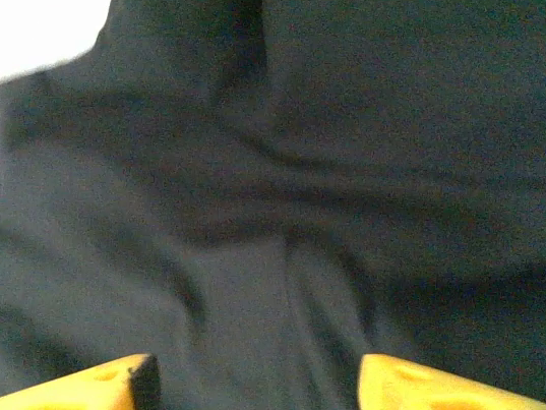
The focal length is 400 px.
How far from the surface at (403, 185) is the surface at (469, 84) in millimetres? 30
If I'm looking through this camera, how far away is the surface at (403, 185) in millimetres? 111
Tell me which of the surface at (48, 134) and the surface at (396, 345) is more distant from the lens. surface at (48, 134)
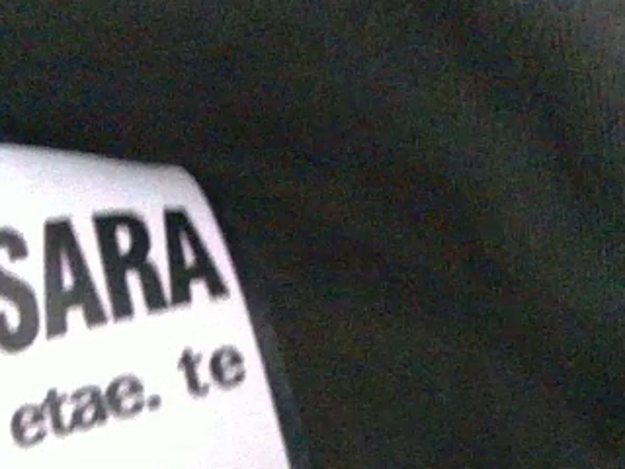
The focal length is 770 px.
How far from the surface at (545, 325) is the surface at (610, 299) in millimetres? 7
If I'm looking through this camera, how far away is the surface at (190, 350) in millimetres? 70
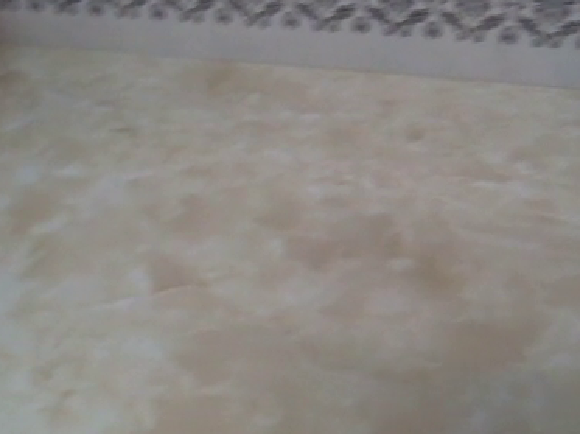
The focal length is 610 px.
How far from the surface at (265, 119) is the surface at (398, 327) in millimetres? 228
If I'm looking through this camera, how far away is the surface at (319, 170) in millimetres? 445
